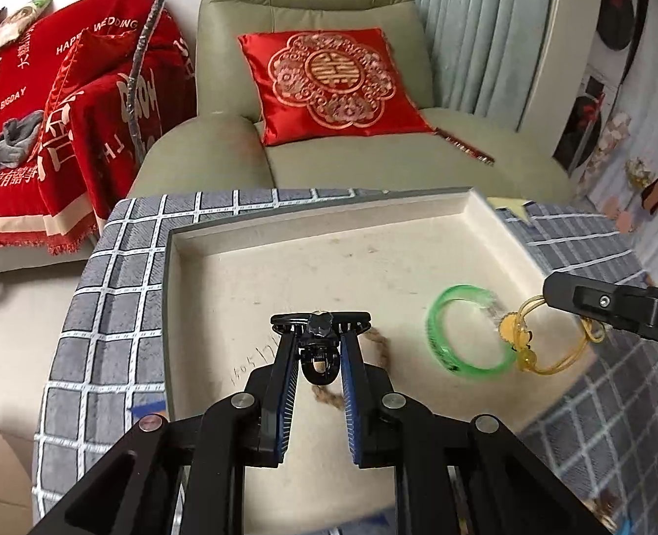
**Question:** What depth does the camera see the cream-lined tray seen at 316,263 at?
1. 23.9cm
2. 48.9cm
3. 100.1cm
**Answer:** 1

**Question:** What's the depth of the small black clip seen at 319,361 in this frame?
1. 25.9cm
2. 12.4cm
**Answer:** 2

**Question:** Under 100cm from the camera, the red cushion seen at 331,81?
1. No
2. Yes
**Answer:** 2

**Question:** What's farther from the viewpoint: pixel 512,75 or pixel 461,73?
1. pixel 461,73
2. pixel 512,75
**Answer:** 1

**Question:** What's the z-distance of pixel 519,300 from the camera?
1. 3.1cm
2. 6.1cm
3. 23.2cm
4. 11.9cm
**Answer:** 3

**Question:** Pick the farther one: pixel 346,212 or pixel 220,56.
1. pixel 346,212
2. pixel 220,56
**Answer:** 2

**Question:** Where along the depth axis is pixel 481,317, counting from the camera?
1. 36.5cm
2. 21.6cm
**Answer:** 2

